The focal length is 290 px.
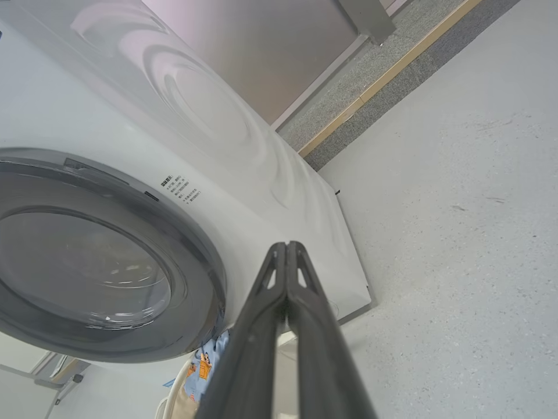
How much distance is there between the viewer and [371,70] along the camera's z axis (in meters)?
1.02

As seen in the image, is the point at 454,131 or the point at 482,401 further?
the point at 454,131

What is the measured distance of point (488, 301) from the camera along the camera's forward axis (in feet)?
1.51

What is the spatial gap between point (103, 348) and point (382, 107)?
106.1 centimetres

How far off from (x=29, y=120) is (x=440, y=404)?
0.69 meters

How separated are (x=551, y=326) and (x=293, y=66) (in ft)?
3.93

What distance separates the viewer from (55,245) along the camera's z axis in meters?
0.49

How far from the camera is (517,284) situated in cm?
44.3

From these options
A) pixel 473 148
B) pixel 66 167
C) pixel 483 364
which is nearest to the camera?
pixel 66 167

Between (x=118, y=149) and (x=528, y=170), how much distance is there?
2.329 feet

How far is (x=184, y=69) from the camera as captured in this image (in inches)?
22.31

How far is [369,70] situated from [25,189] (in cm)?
105.1

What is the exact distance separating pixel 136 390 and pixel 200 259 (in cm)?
118.0

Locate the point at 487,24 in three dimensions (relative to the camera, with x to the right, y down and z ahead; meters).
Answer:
(0.657, -0.584, 0.851)

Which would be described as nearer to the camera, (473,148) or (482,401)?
(482,401)

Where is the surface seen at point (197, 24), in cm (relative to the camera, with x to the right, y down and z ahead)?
(-31.9, -72.4, 111.0)

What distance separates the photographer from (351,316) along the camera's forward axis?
62.7 centimetres

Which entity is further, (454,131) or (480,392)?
(454,131)

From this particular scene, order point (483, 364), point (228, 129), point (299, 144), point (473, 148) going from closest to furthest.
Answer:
point (483, 364) → point (228, 129) → point (473, 148) → point (299, 144)

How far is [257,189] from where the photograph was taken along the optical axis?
19.53 inches

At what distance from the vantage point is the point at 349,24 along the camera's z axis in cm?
114.6

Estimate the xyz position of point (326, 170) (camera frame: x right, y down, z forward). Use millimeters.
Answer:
(179, -148, 1092)

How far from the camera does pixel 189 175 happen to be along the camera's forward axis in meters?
0.40
